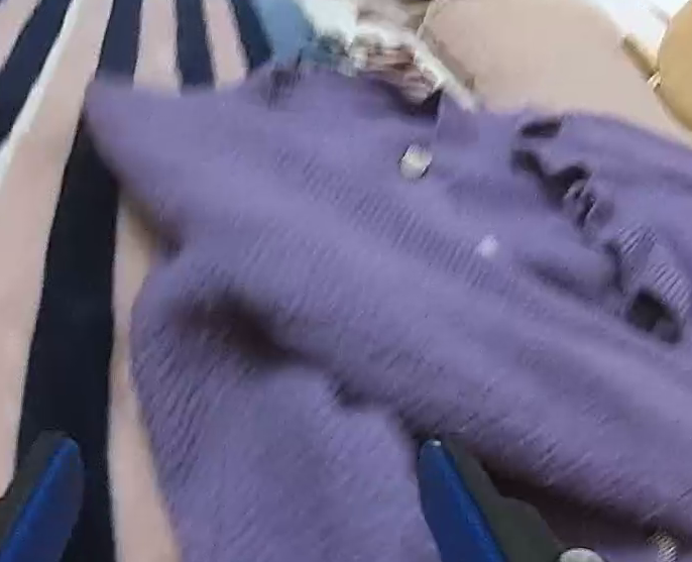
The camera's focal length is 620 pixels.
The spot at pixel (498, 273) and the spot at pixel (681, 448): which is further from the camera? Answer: The spot at pixel (498, 273)
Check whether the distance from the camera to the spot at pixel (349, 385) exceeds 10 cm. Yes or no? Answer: Yes
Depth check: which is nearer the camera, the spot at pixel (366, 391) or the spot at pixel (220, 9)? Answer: The spot at pixel (366, 391)
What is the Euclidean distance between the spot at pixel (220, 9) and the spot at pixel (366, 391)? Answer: 57.0 cm
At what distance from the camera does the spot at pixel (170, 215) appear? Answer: 24.3 cm
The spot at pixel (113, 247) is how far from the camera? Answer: 27.6 cm
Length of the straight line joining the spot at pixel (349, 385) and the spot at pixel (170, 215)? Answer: 10.5 cm
